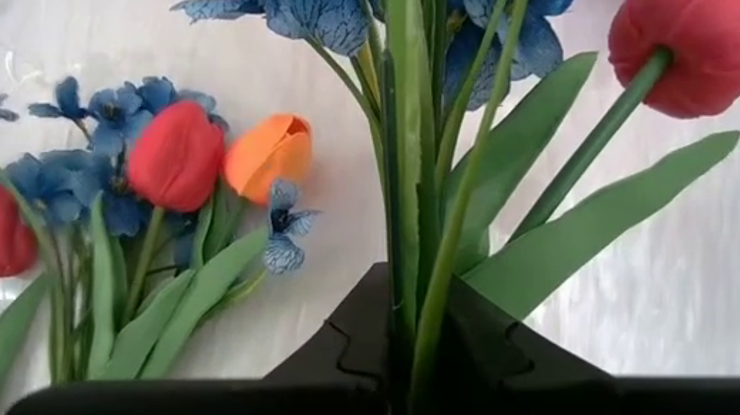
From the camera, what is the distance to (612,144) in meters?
0.22

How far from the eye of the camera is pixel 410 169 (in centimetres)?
8.9

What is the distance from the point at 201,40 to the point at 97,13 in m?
0.07

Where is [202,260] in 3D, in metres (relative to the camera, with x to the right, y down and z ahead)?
(-0.072, 0.023, 0.196)

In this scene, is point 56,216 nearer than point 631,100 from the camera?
No

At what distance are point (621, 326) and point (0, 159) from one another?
0.32 meters

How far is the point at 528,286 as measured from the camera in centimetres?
11.8

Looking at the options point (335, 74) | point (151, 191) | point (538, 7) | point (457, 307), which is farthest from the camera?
point (335, 74)

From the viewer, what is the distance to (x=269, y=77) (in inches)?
9.36

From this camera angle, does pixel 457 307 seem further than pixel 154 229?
No

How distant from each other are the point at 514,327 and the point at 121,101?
19.9 centimetres

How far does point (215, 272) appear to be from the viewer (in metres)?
0.19

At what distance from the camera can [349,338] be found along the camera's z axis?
0.07 meters

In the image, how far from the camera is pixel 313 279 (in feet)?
0.71

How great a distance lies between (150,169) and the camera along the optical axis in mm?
181

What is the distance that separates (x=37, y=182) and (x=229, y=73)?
0.10 meters

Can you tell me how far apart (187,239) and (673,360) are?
0.709 ft

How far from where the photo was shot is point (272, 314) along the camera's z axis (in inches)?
8.43

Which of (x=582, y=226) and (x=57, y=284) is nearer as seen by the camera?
(x=582, y=226)

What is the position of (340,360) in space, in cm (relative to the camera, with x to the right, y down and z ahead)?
(-0.4, 2.1, 6.2)

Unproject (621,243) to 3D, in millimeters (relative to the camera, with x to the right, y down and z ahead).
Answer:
(112, 16, 207)

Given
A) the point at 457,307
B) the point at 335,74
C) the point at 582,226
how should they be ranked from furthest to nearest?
the point at 335,74
the point at 582,226
the point at 457,307

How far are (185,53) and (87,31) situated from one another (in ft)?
0.20
